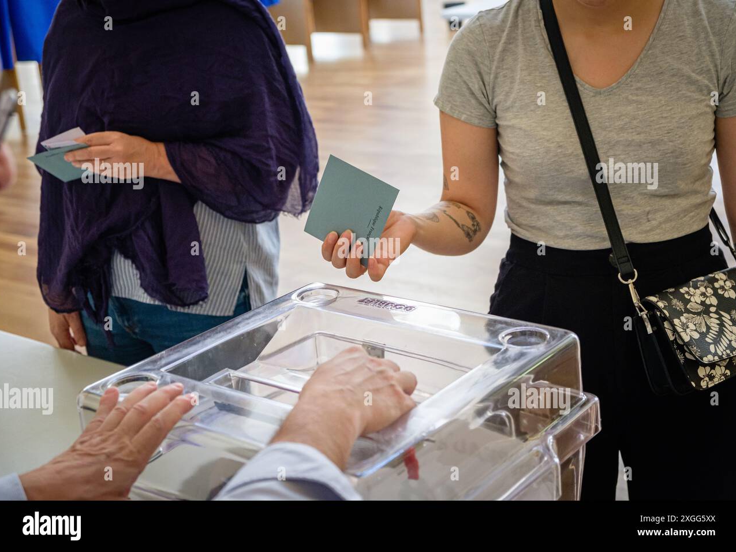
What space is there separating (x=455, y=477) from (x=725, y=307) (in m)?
0.68

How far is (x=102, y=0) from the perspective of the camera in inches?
63.2

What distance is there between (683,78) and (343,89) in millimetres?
6332

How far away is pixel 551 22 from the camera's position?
1.33m

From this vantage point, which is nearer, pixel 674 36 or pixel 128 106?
pixel 674 36

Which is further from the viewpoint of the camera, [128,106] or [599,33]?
[128,106]

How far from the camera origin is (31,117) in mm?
7097

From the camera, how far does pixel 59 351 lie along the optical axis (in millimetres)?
1717

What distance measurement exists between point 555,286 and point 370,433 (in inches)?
23.6

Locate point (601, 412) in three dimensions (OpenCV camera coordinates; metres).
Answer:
(0.39, 0.23, 1.39)

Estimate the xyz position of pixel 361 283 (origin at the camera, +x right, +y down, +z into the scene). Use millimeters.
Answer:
(-30, 34, 3625)

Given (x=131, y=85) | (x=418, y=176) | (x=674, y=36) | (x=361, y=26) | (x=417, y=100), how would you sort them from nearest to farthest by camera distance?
(x=674, y=36), (x=131, y=85), (x=418, y=176), (x=417, y=100), (x=361, y=26)

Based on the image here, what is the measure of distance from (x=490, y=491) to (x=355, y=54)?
27.9ft

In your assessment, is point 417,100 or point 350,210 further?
point 417,100

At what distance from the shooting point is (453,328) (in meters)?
1.12

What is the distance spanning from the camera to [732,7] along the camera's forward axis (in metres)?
1.29

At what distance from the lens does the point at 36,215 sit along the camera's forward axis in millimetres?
4967

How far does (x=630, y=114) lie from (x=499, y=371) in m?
0.55

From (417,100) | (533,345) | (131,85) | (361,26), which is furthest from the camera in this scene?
(361,26)

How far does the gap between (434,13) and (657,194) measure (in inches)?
384

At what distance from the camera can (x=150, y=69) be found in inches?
63.6

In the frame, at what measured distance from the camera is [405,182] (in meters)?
4.83

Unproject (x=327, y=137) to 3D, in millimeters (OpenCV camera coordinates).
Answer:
(-288, -988, 5930)
